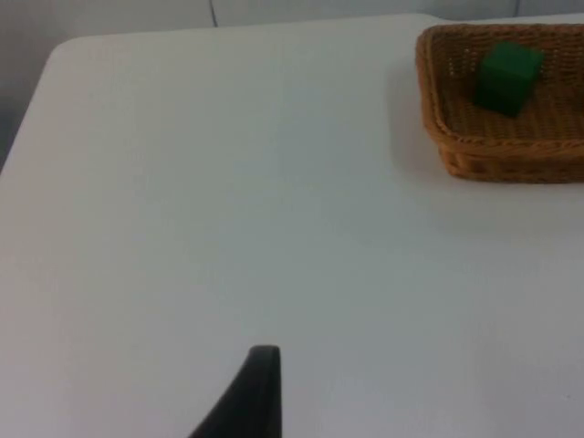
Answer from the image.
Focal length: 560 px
The distance from the camera to the spot at (385, 94) is 63.5 cm.
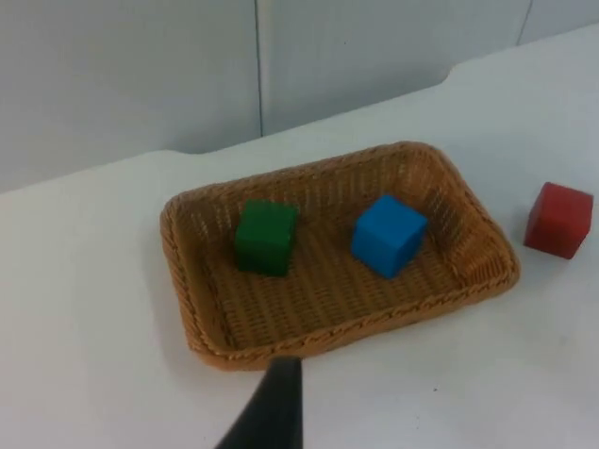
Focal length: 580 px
The distance from the camera to the spot at (261, 249) is 52.5 cm.
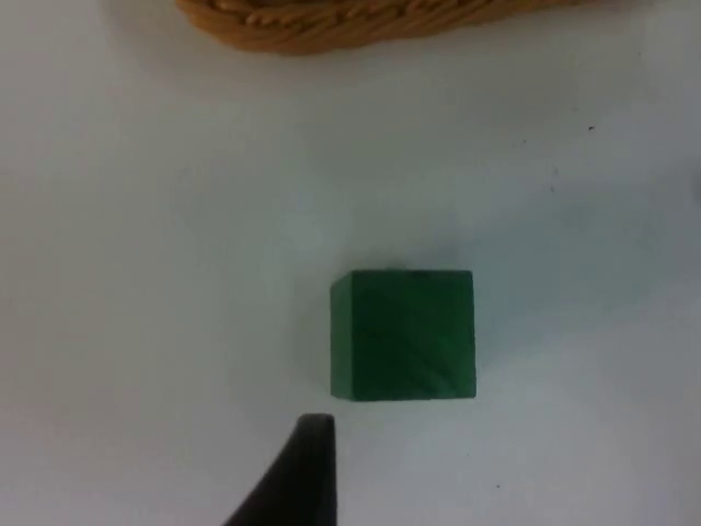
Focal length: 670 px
The distance from the camera to the spot at (137, 216) is 29.1 cm.
